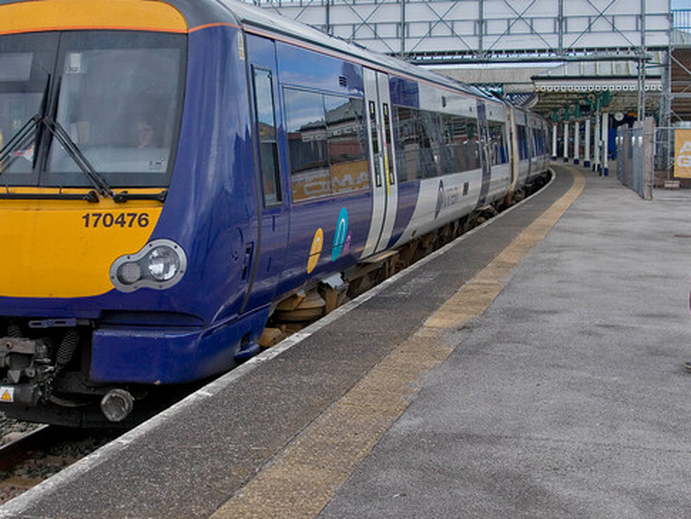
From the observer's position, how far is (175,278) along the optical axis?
572 centimetres

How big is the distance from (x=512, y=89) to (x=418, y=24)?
12831 millimetres

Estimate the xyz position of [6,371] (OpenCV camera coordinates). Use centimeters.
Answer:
(-195, 64, 604)

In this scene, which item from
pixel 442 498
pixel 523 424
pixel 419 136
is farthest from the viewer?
pixel 419 136

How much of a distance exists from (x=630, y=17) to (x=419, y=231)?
25.0 metres

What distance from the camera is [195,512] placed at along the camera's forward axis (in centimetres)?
409

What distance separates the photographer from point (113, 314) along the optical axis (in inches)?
232

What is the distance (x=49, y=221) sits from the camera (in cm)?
577

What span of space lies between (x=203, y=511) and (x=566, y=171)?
155ft

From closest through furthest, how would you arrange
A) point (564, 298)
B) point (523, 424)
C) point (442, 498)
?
point (442, 498), point (523, 424), point (564, 298)

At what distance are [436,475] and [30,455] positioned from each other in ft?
10.8

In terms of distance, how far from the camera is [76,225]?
575cm

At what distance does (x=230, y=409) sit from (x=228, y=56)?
2110mm

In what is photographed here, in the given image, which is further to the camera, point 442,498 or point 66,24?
point 66,24

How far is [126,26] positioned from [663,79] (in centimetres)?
3187

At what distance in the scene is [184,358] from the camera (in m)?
5.84

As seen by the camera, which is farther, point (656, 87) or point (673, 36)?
point (656, 87)

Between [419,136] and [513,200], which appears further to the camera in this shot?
[513,200]

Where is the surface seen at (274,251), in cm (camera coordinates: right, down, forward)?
(-46, -5, 685)

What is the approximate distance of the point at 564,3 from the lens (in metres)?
35.0

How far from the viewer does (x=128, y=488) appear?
4.33m

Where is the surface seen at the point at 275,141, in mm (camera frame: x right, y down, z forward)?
(-462, -778, 6999)

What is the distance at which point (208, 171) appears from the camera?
5900mm
